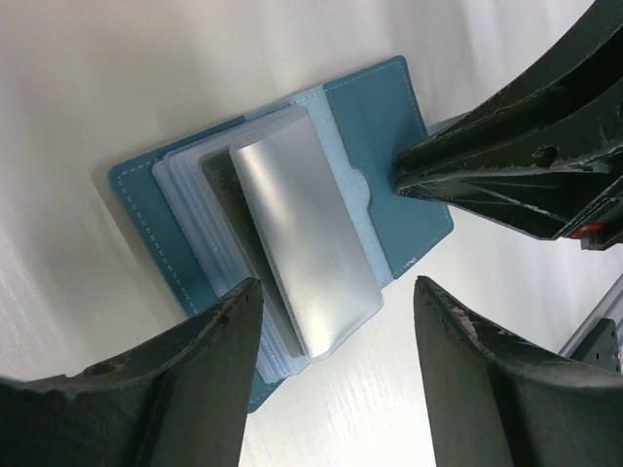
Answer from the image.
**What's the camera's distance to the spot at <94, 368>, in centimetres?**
Somewhere near 7.6 cm.

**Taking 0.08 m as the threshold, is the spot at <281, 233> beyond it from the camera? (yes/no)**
Yes.

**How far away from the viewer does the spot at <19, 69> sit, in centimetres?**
About 13.3 cm.

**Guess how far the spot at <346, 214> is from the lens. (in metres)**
Approximately 0.181 m.

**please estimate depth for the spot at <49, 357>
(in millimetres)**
Estimated at 139 mm.

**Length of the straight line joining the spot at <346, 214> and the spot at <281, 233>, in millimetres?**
roughly 38 mm

